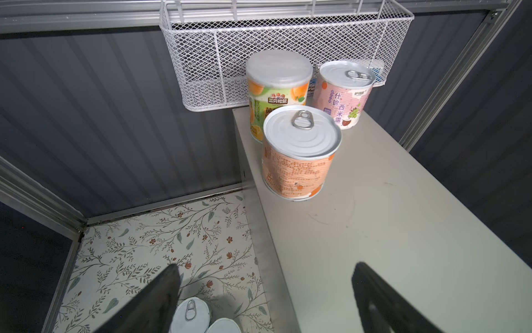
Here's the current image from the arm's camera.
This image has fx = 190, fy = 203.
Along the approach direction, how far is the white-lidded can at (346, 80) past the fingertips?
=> Still 8.0 inches.
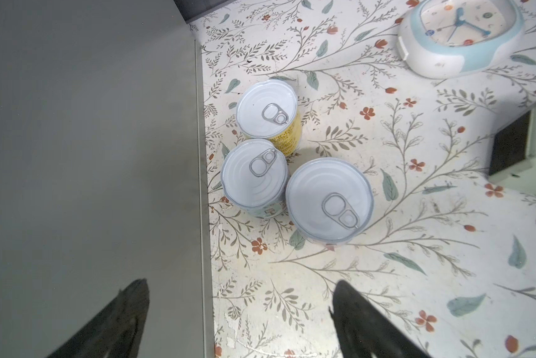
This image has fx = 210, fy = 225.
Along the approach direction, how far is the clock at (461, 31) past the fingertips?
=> Still 8.2 inches.
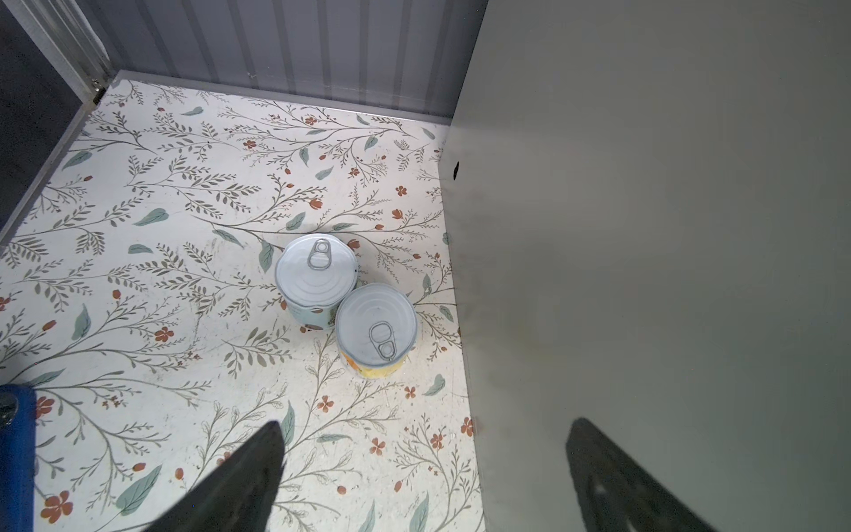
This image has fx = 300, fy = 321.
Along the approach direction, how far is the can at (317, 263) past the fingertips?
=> Still 7.8 inches.
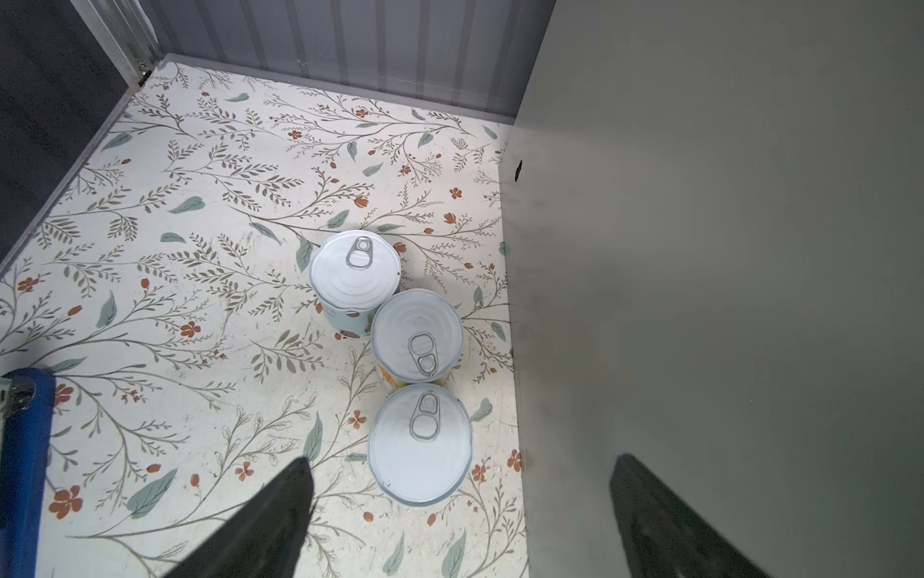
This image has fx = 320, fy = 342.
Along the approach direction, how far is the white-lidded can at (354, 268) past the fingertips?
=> Still 7.6 inches.
